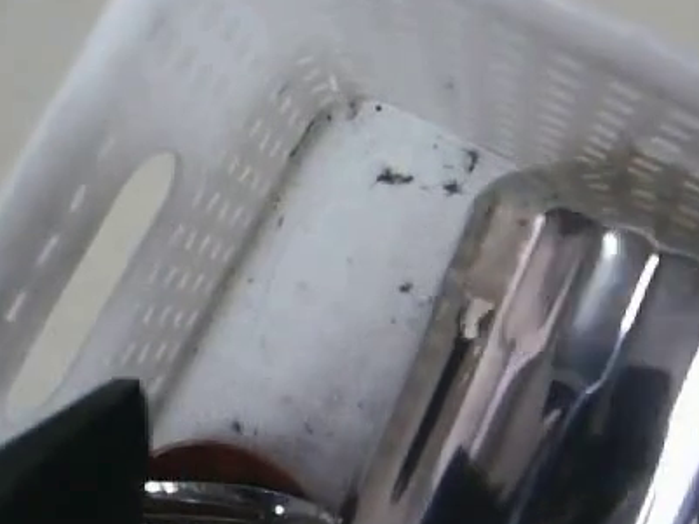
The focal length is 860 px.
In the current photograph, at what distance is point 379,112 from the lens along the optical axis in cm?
21.6

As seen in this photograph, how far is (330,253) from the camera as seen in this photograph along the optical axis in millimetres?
216

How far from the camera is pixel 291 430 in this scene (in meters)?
0.215

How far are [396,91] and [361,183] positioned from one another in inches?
1.03

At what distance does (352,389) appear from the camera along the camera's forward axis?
21.3 cm

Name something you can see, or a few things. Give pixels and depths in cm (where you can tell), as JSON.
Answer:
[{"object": "steel cup", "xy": [562, 406]}, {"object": "reddish-brown spoon", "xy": [203, 462], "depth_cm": 20.1}, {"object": "steel fork", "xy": [222, 523], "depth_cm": 19.6}]

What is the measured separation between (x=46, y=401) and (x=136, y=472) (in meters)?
0.116

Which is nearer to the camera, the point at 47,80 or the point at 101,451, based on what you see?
the point at 101,451

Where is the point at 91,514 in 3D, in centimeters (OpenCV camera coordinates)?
(-3.0, 3.0, 10.5)

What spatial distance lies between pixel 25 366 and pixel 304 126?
94 mm

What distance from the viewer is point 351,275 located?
8.44 inches

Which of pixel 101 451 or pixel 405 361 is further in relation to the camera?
pixel 405 361

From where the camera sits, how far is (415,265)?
212 millimetres

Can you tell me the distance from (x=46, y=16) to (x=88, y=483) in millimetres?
164

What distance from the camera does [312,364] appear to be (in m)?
0.215

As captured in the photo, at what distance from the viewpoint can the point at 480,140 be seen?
205 millimetres

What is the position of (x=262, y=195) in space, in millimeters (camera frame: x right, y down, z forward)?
(-22, -16, 214)

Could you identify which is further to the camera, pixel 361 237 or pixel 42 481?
pixel 361 237
